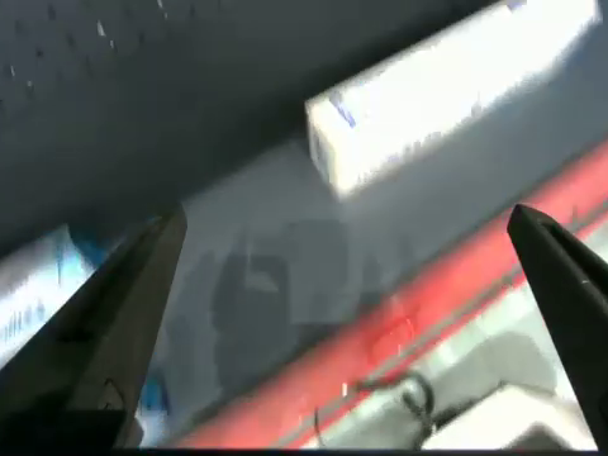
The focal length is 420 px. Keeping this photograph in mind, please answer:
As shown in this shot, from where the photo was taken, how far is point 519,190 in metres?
0.284

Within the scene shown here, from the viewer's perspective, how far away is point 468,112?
293 millimetres

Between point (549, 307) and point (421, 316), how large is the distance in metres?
0.171

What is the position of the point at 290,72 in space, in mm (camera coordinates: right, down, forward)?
(-11, -132, 357)

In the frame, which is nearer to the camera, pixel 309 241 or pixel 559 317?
pixel 559 317

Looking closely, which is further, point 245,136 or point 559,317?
point 245,136

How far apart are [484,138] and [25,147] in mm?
354

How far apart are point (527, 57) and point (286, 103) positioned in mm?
178

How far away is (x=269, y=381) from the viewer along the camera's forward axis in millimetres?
252

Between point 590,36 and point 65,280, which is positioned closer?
point 65,280

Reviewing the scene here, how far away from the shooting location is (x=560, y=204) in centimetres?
28.7

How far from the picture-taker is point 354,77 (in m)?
0.350

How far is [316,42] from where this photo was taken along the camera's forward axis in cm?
36.8

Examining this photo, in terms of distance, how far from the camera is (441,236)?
0.906ft

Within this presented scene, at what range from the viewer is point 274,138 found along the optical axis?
0.329 m

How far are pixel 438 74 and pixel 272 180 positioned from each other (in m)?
0.135

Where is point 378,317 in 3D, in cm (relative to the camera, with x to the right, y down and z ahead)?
(4.7, 5.7, 26.3)
